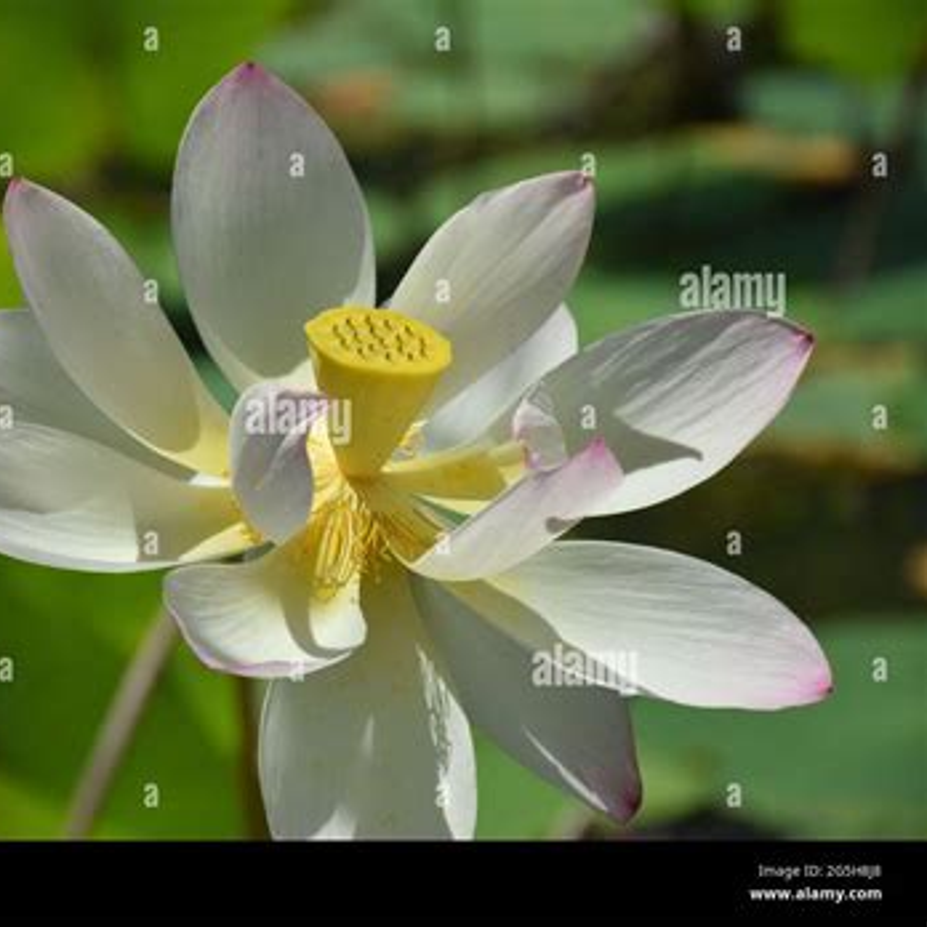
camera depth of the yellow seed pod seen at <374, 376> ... 57.3 centimetres
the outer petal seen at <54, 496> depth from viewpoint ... 55.9 centimetres
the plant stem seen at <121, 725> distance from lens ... 61.4 centimetres
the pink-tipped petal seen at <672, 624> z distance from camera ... 55.5 centimetres
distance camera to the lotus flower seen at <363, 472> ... 60.8 centimetres
